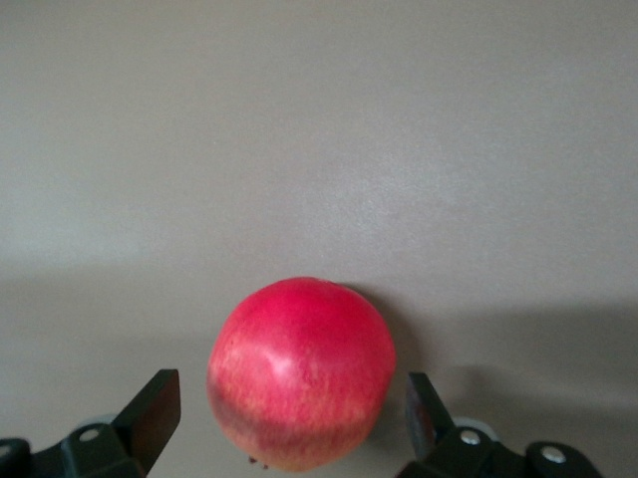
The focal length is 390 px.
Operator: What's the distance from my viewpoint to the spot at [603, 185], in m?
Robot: It's 0.161 metres away.
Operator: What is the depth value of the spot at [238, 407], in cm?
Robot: That's 14.2 centimetres.
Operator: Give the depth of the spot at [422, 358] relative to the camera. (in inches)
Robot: The depth is 7.4 inches.
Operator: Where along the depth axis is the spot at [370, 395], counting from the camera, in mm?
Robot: 145 millimetres, roughly.
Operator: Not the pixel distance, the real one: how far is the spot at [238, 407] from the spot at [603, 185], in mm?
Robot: ~173 millimetres
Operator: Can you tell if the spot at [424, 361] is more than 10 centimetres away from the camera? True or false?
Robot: True
